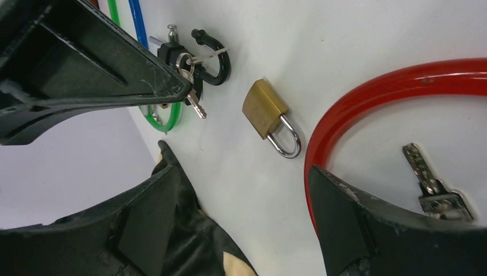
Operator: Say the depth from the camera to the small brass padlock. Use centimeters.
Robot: 17.8
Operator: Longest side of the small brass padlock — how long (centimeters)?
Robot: 5.9
